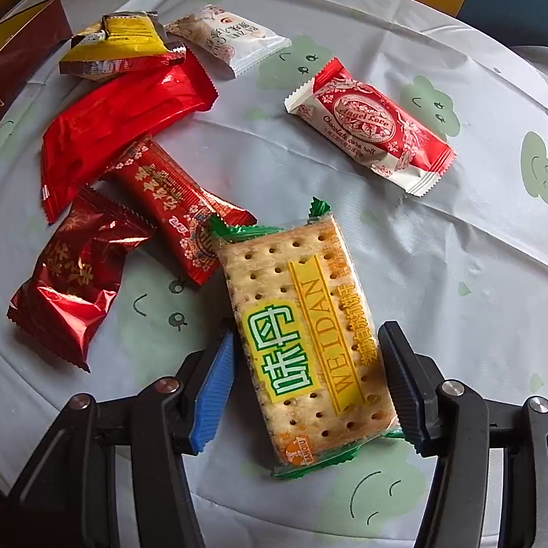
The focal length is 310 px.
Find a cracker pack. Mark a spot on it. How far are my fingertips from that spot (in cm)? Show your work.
Where the fingertips would meet: at (311, 330), depth ≈ 12.9 cm
Cracker pack: at (301, 312), depth ≈ 10.7 cm
Forward = object depth - fingertip depth = 10.7 - 12.9 = -2.2 cm
Right of the fingertips ≈ -0.4 cm
Down from the fingertips ≈ -1.3 cm
Distance = √(forward² + right² + down²) = √((-2.2)² + (-0.4)² + (-1.3)²) = 2.6 cm
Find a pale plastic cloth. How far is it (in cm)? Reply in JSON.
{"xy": [497, 271], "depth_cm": 14.5}
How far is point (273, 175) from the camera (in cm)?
14.8
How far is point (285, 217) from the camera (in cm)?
14.1
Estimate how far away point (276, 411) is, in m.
0.096
